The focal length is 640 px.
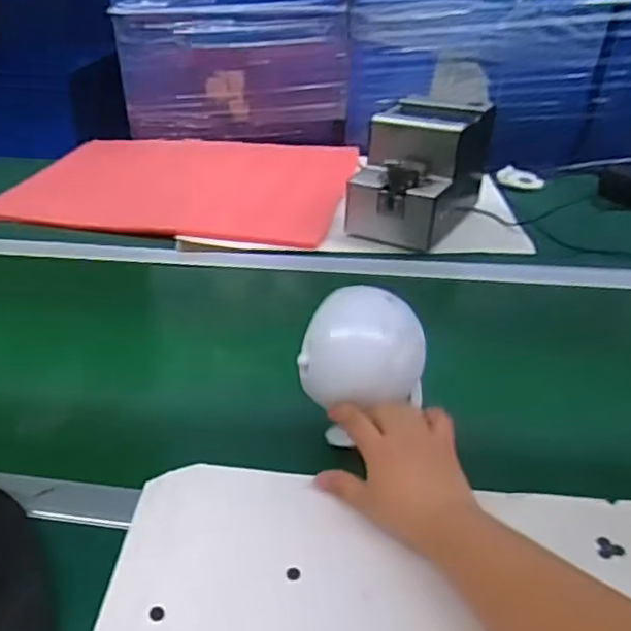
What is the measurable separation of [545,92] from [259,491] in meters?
1.007

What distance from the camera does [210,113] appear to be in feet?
4.105

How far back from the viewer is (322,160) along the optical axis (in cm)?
114.9

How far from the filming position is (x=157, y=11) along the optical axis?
1166 millimetres

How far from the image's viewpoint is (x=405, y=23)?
1.194 m

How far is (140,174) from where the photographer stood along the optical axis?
112.1cm

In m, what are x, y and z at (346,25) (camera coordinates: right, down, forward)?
(0.041, -0.485, 1.187)

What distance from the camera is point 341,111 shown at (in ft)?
4.135

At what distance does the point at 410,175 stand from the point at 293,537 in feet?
1.850

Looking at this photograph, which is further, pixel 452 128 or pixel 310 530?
pixel 452 128

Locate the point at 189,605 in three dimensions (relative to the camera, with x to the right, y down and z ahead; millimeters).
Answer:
(-90, 206, 417)

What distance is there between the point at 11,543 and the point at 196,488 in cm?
14.8

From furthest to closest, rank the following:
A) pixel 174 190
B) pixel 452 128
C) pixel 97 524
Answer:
pixel 174 190
pixel 452 128
pixel 97 524

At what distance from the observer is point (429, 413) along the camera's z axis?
0.509 meters

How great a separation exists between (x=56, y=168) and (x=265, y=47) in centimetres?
42.8

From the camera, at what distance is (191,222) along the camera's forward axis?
1.043 m

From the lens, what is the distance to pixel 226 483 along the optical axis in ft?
1.661

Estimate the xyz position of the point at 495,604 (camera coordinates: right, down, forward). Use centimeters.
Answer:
(10.6, 17.6, 38.1)

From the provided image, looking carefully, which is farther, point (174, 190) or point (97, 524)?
point (174, 190)

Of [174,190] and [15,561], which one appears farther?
[174,190]

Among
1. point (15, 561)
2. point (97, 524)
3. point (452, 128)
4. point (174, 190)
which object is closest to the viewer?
point (15, 561)

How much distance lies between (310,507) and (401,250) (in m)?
0.497

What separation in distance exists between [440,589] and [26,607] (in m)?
0.282
